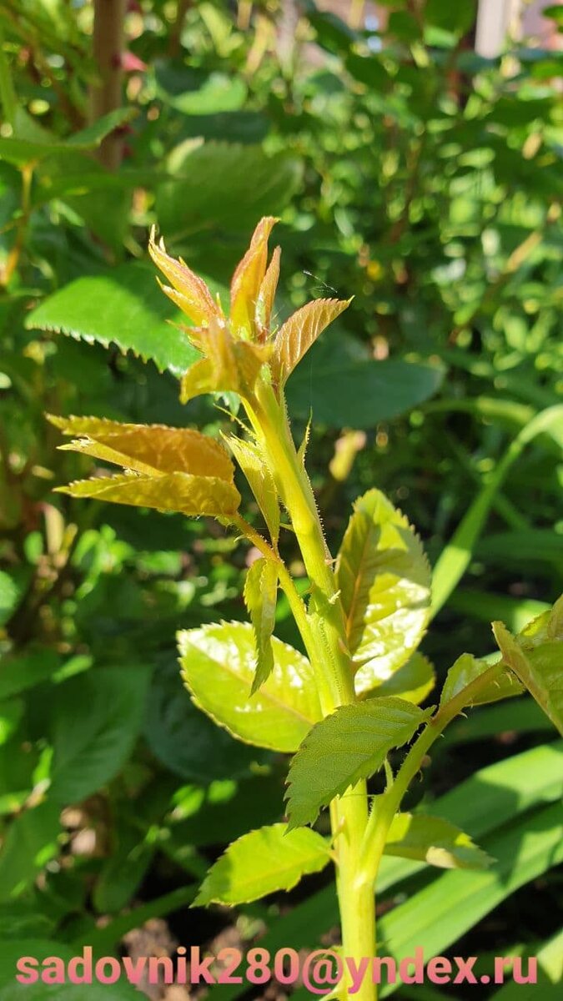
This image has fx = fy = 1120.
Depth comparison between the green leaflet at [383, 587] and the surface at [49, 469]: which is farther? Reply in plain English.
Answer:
the surface at [49, 469]
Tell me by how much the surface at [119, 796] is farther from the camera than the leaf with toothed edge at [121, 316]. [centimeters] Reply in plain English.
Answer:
Around 14.1 centimetres deeper.
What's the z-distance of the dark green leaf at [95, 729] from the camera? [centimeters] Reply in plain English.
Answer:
It's about 33.8 centimetres away.
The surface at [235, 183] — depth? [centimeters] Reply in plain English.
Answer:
Estimated at 33.1 centimetres.
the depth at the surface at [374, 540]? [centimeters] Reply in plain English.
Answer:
24.1 centimetres or so.
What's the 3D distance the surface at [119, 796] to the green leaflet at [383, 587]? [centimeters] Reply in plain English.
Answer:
My estimate is 22.2 centimetres.
